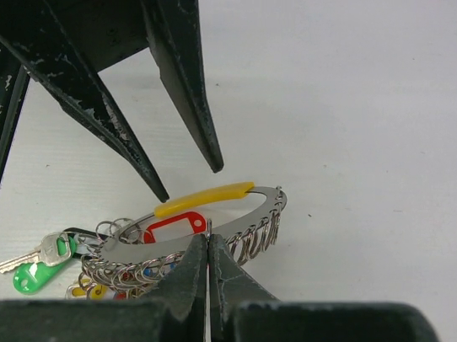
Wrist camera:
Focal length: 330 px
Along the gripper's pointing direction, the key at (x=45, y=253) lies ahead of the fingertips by 3.9 cm.
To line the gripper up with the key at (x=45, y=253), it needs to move 11.8 cm to the left.
